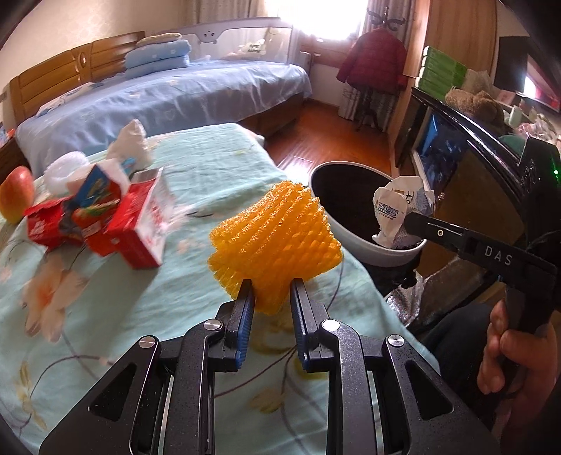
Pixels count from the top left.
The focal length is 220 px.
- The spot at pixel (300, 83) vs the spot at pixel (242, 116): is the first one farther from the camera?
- yep
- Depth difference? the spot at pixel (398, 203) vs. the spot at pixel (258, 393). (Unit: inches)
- about 2.2 inches
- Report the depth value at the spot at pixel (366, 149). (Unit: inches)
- about 60.1 inches
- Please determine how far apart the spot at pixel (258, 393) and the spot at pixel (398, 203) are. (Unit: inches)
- about 7.1 inches
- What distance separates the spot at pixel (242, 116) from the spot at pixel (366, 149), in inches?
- about 44.2 inches
